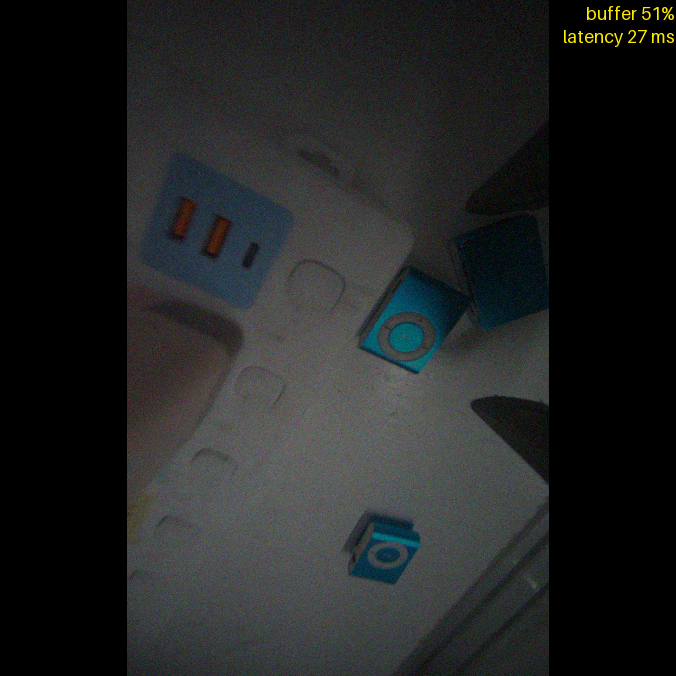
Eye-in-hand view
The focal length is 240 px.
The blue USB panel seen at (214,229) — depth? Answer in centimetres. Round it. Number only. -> 7
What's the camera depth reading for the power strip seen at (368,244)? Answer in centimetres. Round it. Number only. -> 7
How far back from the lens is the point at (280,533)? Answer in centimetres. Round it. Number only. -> 15
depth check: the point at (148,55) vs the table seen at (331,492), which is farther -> table seen at (331,492)
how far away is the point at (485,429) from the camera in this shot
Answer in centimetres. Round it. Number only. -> 13
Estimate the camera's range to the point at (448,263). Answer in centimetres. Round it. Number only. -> 10
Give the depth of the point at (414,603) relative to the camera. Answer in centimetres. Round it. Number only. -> 17
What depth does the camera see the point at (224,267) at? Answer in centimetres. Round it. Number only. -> 8
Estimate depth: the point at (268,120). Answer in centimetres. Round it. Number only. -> 9
